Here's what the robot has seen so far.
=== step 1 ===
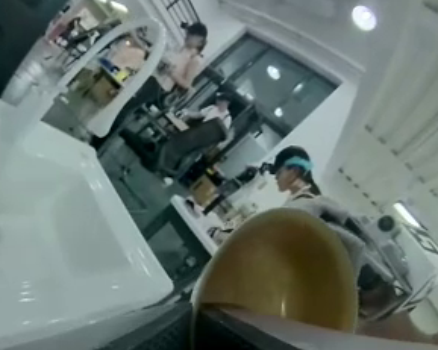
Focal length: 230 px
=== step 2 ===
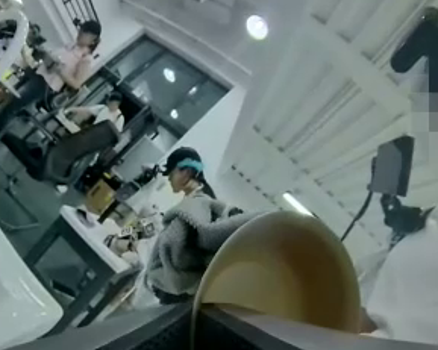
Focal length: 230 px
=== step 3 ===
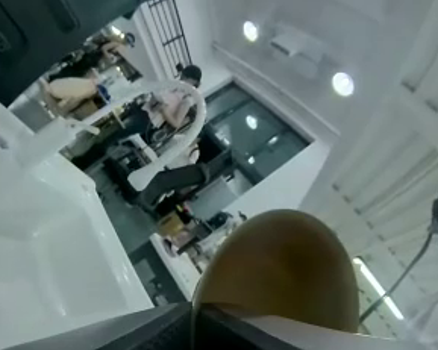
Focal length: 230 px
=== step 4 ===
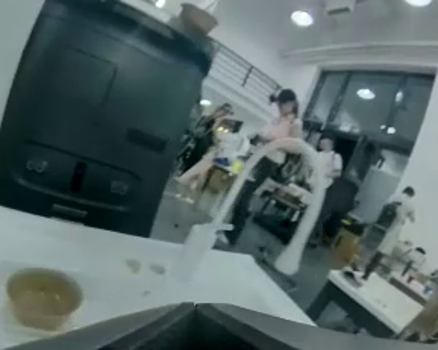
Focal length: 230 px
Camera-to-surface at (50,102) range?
0.47 m
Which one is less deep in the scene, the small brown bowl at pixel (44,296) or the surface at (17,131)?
the small brown bowl at pixel (44,296)
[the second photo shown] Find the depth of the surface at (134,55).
5.18 m
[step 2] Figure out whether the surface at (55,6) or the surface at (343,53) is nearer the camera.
the surface at (343,53)
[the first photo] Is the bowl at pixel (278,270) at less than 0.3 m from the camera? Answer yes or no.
yes
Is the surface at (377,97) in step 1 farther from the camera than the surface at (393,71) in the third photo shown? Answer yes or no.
yes
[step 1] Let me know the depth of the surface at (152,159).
1.55 m
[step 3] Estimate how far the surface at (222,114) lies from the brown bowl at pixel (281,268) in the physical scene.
6.08 m
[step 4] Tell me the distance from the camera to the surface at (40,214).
0.51 m
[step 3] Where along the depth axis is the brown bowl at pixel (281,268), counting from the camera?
0.14 m
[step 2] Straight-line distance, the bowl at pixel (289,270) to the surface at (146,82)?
5.76 m
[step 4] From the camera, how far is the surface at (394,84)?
4.20 m
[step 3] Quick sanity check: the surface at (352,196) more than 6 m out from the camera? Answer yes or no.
no
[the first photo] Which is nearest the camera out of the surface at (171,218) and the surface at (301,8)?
the surface at (171,218)
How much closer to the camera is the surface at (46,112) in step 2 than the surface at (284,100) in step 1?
3.54 m
